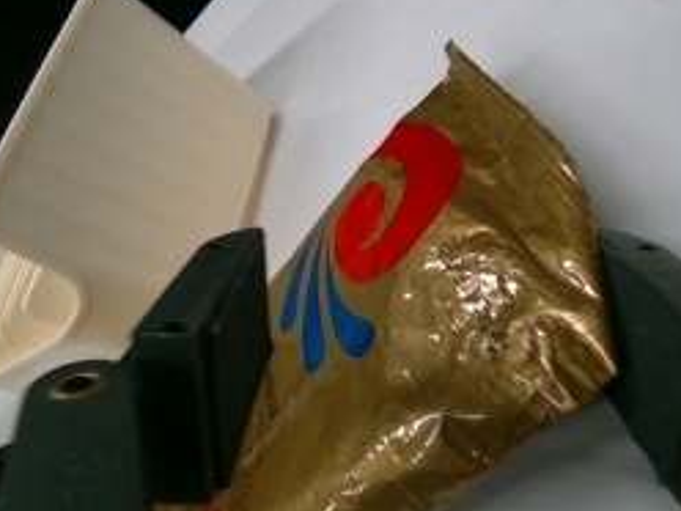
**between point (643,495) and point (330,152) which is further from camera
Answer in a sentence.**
Point (330,152) is deeper.

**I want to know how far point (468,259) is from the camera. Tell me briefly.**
Looks like 87 mm.

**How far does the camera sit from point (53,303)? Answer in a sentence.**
Point (53,303) sits about 224 mm away.

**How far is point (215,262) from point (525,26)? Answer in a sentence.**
The distance is about 115 mm.

